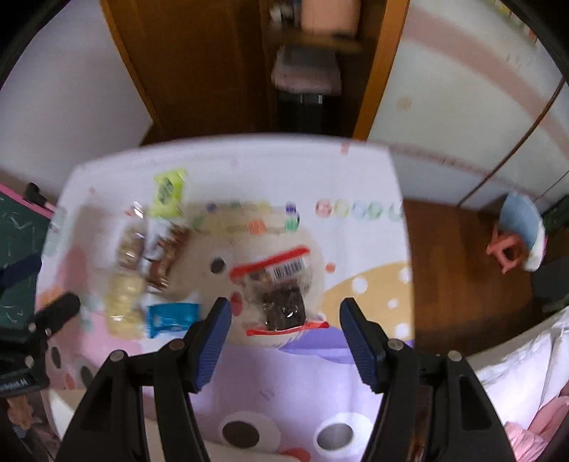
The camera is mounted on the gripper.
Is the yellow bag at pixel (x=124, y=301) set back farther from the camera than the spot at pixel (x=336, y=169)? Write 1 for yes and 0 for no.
0
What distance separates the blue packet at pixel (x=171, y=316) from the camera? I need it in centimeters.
18.4 centimeters.
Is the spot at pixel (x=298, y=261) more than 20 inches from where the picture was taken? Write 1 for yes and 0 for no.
0
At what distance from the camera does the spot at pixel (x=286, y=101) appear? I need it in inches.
29.7 inches.
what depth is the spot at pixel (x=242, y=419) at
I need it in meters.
0.168 meters.
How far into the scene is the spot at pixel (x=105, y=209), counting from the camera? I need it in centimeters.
25.8 centimeters.
